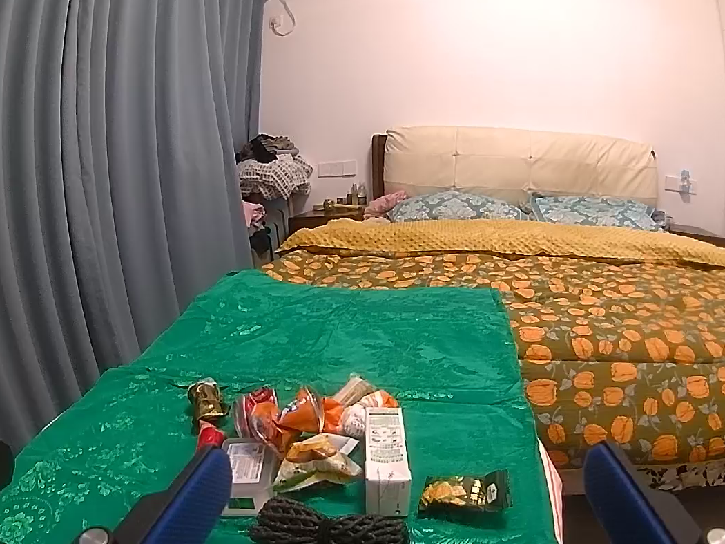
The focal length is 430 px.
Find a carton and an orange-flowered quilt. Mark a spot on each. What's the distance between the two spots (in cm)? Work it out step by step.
Carton: at (387, 461), depth ≈ 36.6 cm
Orange-flowered quilt: at (682, 361), depth ≈ 64.9 cm
Difference across the image ≈ 52.0 cm
Depth difference = 64.9 - 36.6 = 28.3 cm
Straight-line distance = sqrt(difference across the image^2 + depth difference^2) = sqrt(52.0^2 + 28.3^2) = 59.2 cm
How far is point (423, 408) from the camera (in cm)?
53.4
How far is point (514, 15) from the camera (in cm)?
202.2
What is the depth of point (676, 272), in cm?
111.6
